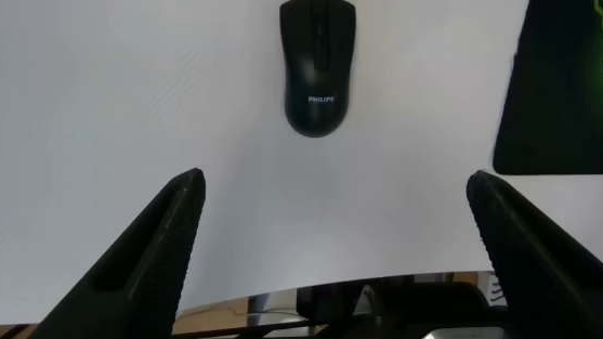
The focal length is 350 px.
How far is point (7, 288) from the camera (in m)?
0.336
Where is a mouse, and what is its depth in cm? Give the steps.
Location: (317, 21)
Opposite edges: (286, 68), (350, 68)
Size in pixels = 350 - 286 = 64 px
True size ≈ 5.0 cm
Distance from the camera = focal length * true size / size in pixels = 350 * 5.0 / 64 = 27.3 cm
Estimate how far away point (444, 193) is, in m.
0.355
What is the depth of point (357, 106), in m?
0.314
